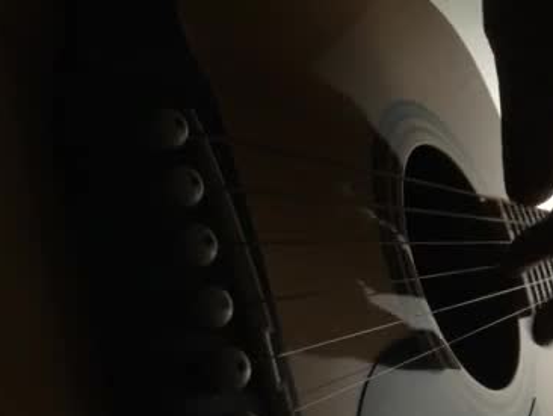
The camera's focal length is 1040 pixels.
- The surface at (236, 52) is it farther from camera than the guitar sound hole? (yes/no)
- No
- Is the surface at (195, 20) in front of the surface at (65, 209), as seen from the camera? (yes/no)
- No
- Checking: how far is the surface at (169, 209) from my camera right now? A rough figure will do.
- 9 in
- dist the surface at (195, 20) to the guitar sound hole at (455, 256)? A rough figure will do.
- 7 in
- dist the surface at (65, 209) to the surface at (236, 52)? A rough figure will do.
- 3 in
